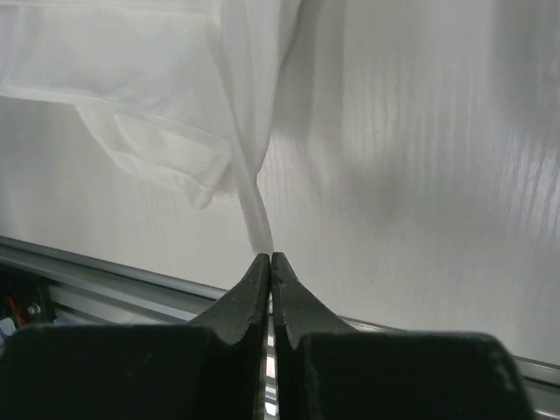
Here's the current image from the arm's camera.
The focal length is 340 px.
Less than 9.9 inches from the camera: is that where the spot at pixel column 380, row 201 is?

Yes.

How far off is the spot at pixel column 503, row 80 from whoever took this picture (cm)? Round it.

Approximately 14 centimeters.

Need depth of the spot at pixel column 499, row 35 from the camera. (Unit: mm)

Approximately 139 millimeters.

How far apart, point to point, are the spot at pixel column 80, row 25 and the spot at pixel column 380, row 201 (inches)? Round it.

Approximately 9 inches.

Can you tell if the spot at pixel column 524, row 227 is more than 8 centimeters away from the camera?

Yes.

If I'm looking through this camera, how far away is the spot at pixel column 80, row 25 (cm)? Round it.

Approximately 23 centimeters.

